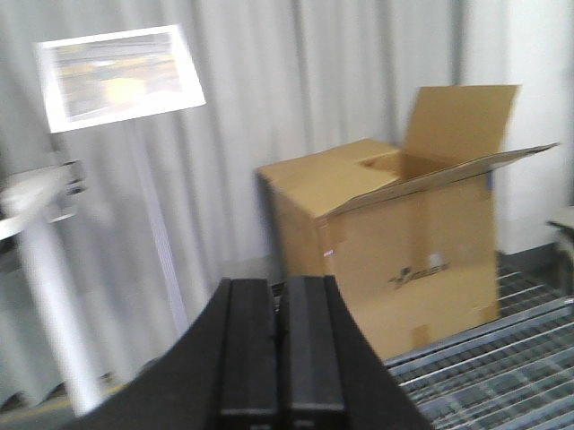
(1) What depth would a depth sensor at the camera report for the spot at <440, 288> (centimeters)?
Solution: 119.4 cm
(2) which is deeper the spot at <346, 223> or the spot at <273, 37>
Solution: The spot at <273, 37>
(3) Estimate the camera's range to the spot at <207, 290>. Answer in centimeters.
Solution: 158.5 cm
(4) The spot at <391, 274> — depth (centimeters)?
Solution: 113.8 cm
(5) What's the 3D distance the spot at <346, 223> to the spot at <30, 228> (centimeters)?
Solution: 71.1 cm
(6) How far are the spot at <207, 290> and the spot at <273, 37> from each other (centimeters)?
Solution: 91.9 cm
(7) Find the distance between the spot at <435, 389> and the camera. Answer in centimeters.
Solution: 114.2 cm
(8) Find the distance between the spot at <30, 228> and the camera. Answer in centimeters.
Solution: 97.9 cm
